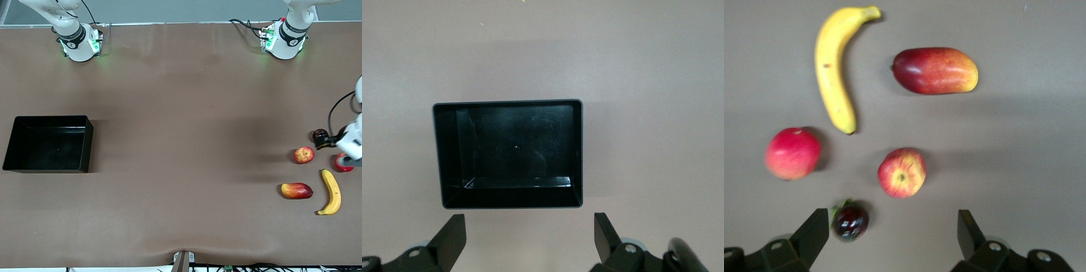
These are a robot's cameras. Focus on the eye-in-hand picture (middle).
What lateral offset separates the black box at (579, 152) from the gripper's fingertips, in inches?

3.7 in to the right.

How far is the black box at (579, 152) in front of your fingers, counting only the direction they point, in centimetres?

33.2 cm.

